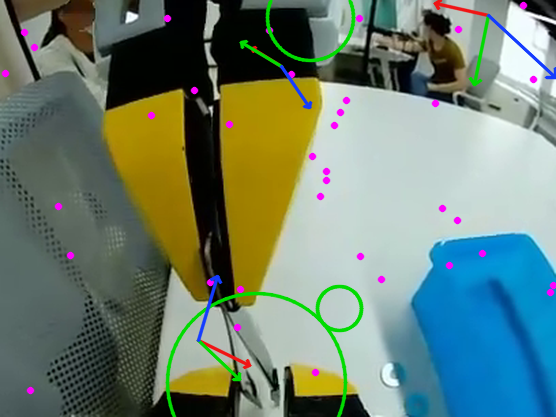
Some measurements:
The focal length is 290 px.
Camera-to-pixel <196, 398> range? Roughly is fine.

Approximately 69 mm

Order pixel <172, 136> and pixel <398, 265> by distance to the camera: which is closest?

Pixel <172, 136>

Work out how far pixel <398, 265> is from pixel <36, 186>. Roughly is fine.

Approximately 272 mm

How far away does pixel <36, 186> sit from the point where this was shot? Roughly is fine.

Approximately 141 mm

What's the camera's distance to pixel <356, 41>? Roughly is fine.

Approximately 1933 mm

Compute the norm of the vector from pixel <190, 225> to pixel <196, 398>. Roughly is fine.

Approximately 55 mm

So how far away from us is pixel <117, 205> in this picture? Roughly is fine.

Approximately 193 mm

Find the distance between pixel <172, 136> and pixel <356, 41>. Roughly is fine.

Approximately 2376 mm

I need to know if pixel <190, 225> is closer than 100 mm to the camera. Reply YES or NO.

YES

